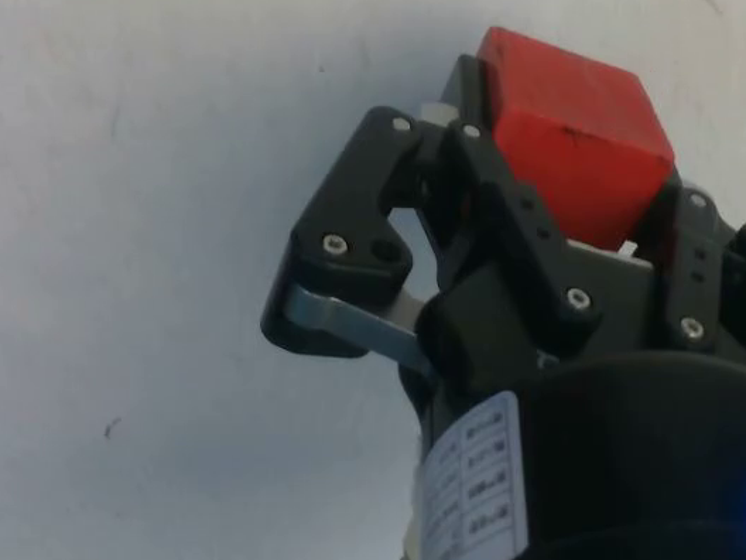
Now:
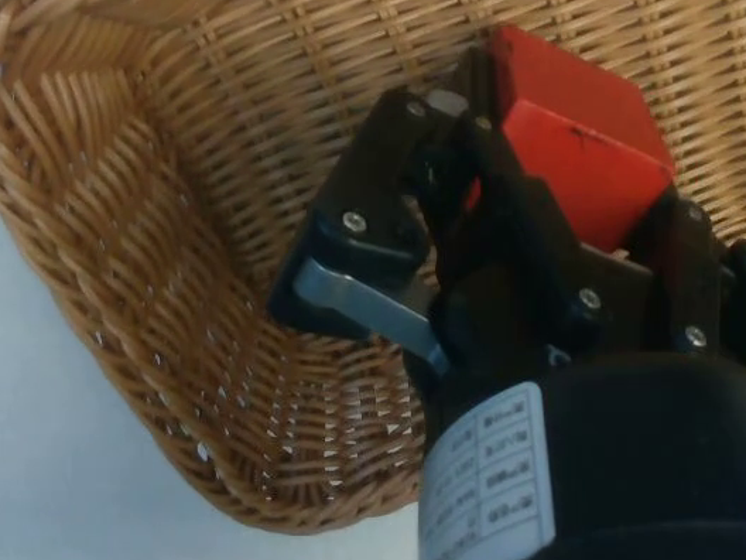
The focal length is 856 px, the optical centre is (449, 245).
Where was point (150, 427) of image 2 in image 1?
out of view
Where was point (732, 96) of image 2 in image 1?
out of view
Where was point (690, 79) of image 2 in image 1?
out of view
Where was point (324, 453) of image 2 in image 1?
out of view
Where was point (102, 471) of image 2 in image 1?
out of view
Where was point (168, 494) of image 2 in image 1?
out of view
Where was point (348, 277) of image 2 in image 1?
moved
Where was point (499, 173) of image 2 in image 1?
moved
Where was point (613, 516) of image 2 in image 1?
on the gripper
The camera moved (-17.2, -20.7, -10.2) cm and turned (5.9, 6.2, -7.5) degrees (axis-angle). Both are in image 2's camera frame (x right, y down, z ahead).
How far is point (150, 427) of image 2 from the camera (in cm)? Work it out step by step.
In image 1: out of view, so can't triangulate
Estimated depth ≈ 25.9 cm
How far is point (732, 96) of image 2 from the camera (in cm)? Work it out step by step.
In image 1: out of view, so can't triangulate
Estimated depth ≈ 28.2 cm
